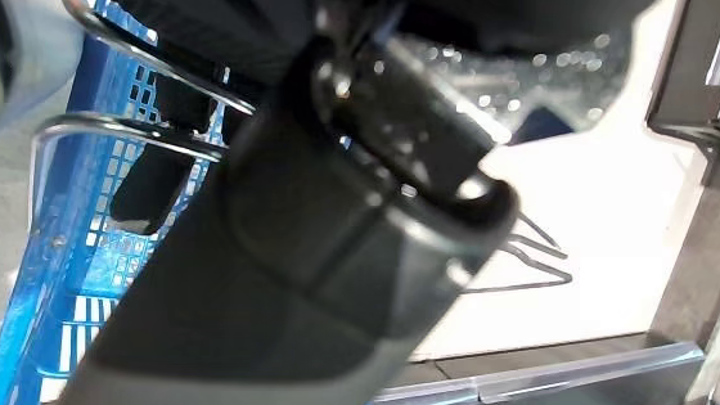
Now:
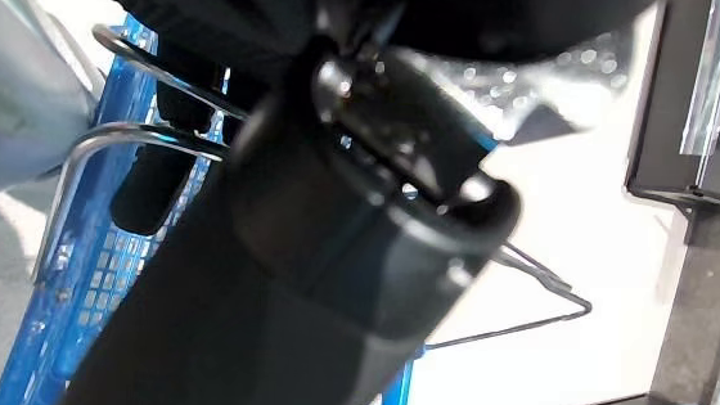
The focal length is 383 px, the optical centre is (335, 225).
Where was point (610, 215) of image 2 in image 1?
[626, 151]
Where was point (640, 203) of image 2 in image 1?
[660, 140]
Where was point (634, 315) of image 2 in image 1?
[641, 255]
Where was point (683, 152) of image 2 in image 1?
[709, 82]
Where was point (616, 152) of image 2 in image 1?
[639, 84]
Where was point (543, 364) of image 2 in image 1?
[543, 297]
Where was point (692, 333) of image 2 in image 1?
[698, 274]
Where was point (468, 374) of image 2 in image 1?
[469, 303]
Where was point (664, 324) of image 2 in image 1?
[670, 265]
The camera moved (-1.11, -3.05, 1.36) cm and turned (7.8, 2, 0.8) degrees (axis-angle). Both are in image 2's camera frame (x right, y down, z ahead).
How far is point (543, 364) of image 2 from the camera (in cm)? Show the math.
Same point in image 1: (543, 297)
Lens distortion: small
Without the rotation = (543, 297) rotated by (-7.8, -2, -0.8) degrees = (534, 348)
Parallax in y = 348 - 364 = -16 px
Pixels from centre = 348 - 225 = 123 px
Depth = (focal length · move down - pixels from centre · move ahead) / parallax = (383 · (-3.05) - 123 · 1.36) / (-16) = (-1168.15 - 167.28) / (-16) = -1335.43 / (-16) = 83.5 cm
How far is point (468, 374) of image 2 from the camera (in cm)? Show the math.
Same point in image 1: (469, 303)
Lens distortion: small
Without the rotation = (469, 303) rotated by (-7.8, -2, -0.8) degrees = (460, 356)
Parallax in y = 356 - 374 = -18 px
Pixels from centre = 356 - 225 = 131 px
Depth = (focal length · move down - pixels from centre · move ahead) / parallax = (383 · (-3.05) - 131 · 1.36) / (-18) = (-1168.15 - 178.16) / (-18) = -1346.31 / (-18) = 74.8 cm
